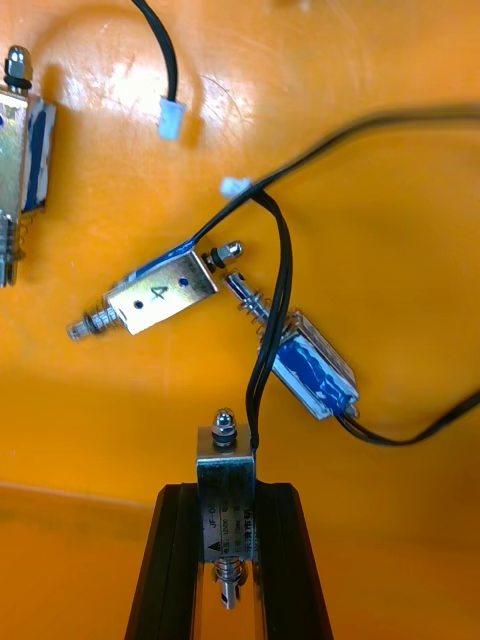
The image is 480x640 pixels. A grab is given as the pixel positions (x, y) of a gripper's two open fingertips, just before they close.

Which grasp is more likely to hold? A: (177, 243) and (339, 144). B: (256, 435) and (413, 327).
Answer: B

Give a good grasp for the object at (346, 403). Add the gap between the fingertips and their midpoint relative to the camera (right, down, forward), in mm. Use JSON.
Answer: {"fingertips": [[227, 355], [340, 293]], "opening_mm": 39, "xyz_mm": [15, 5, 118]}

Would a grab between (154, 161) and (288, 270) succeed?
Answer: No

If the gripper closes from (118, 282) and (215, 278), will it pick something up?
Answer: No

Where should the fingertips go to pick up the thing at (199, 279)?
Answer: [[132, 220], [202, 332]]

